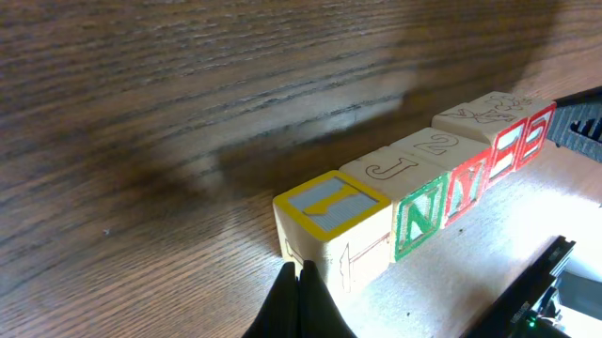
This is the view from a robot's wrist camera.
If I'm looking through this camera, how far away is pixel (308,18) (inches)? Estimated at 3.6 inches.
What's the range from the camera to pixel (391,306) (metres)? It's roughly 0.202 metres from the lens.
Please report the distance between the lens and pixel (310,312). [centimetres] I'd estimate 6.5 centimetres.
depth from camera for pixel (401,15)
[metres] About 0.112 metres.
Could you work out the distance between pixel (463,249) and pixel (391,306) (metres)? I'd say 0.084 metres.
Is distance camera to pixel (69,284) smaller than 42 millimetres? no
